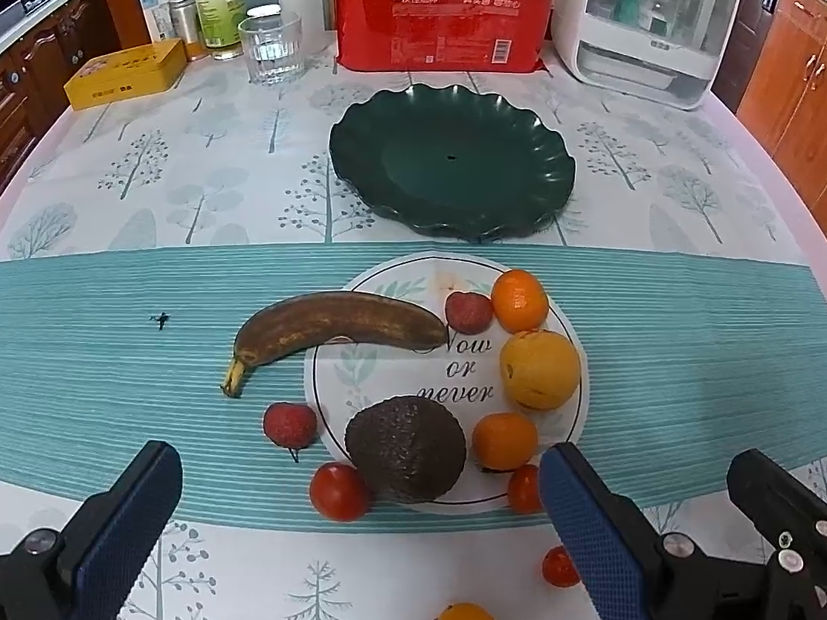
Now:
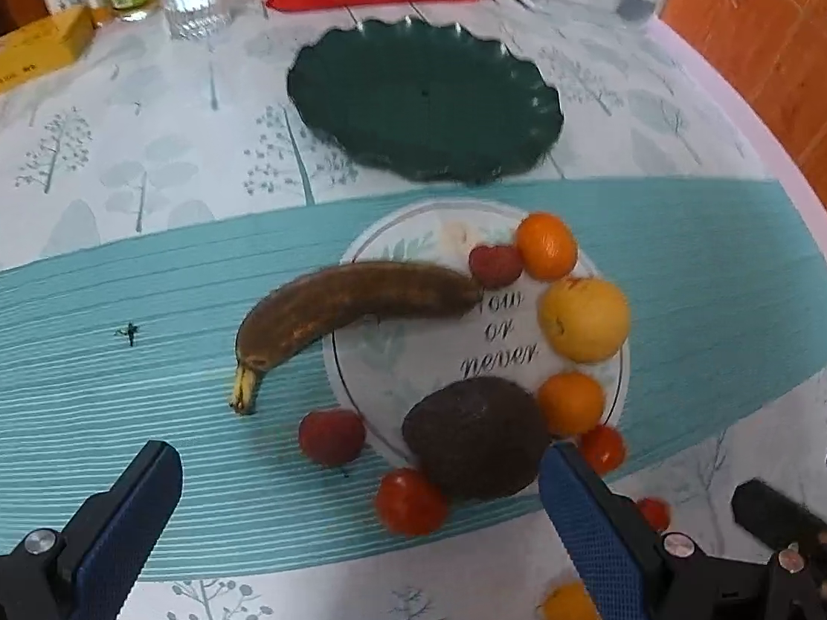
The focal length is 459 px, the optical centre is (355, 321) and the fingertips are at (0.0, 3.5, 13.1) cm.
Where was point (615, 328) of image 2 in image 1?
[559, 381]
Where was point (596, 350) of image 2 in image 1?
[540, 398]
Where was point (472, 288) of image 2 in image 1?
[440, 328]
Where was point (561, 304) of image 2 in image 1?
[513, 351]
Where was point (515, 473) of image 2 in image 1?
[430, 488]
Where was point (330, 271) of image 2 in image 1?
[319, 295]
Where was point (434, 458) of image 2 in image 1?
[364, 460]
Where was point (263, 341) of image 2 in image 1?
[254, 341]
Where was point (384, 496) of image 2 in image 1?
[317, 484]
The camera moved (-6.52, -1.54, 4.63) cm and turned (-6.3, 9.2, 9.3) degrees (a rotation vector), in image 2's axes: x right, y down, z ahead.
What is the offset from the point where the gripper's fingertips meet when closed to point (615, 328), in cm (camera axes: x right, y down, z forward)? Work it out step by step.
Same point in image 1: (559, 381)
Lens distortion: too large to triangulate
Depth by eye ≈ 22.9 cm
Right of the camera ≈ 14.7 cm
Down from the camera ≈ 0.4 cm
Offset = (right, down, depth) - fingertips = (14.7, 0.4, 22.9) - (0.0, 3.5, 13.1) = (14.7, -3.1, 9.8) cm
Would closing now pinch that exact spot? no
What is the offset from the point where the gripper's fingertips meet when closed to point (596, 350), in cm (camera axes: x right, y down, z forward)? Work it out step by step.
Same point in image 1: (540, 398)
Lens distortion: too large to triangulate
Depth by eye ≈ 23.4 cm
Right of the camera ≈ 13.7 cm
Down from the camera ≈ 1.7 cm
Offset = (right, down, depth) - fingertips = (13.7, 1.7, 23.4) - (0.0, 3.5, 13.1) = (13.7, -1.8, 10.3) cm
Would closing now pinch that exact spot? no
